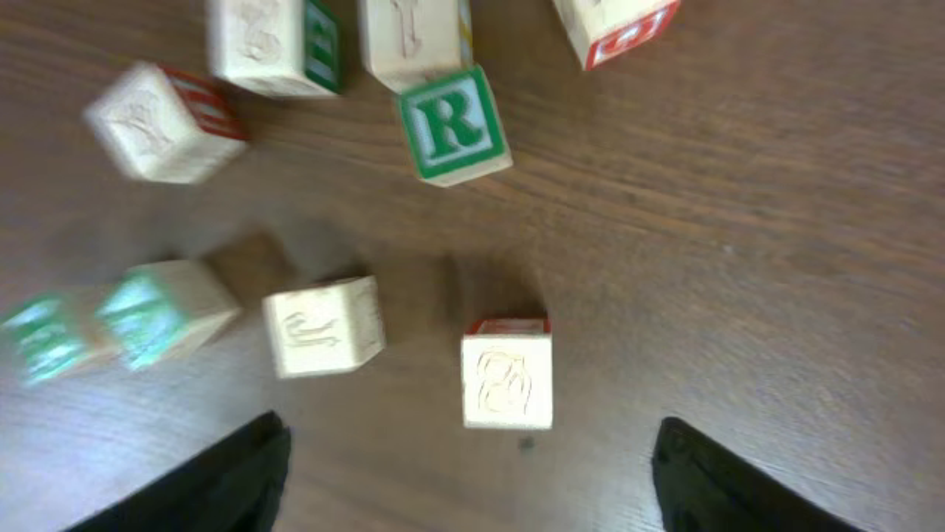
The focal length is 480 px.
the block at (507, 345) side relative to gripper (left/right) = right
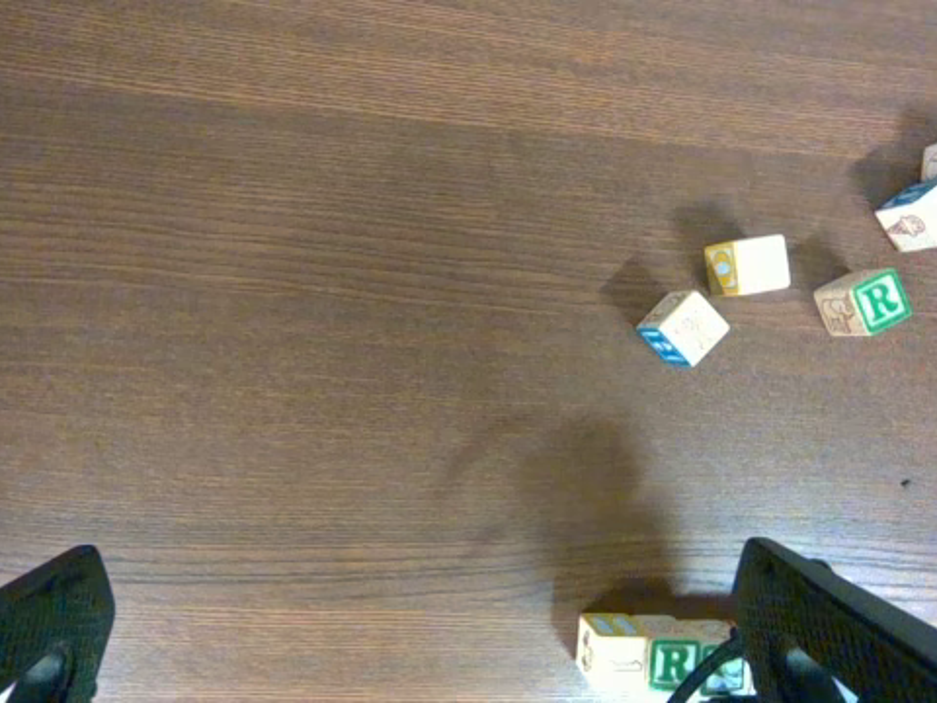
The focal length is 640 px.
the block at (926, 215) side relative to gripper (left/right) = right
